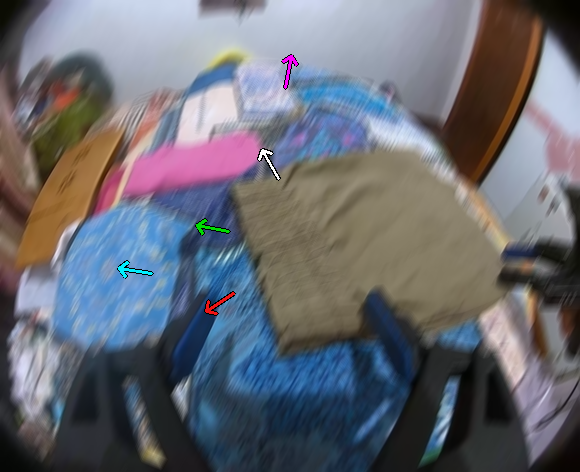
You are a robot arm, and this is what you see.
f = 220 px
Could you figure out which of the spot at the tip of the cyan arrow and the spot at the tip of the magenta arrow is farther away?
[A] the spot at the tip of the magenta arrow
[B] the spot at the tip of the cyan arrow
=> A
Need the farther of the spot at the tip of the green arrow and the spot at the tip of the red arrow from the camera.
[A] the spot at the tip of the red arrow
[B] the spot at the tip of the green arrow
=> B
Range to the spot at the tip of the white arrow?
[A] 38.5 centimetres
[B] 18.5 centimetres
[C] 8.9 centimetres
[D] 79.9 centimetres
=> A
